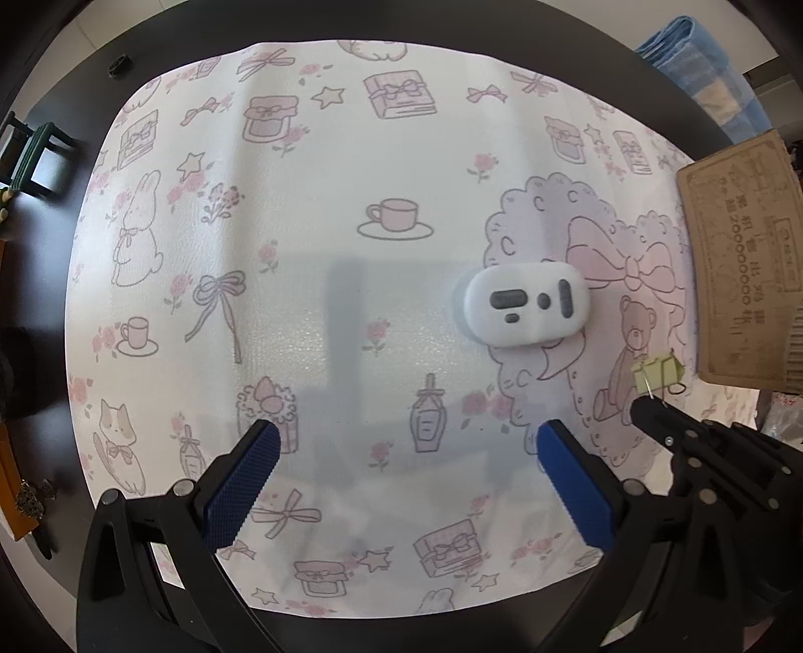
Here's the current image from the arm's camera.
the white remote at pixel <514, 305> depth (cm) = 13.6
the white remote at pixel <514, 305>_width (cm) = 3.8
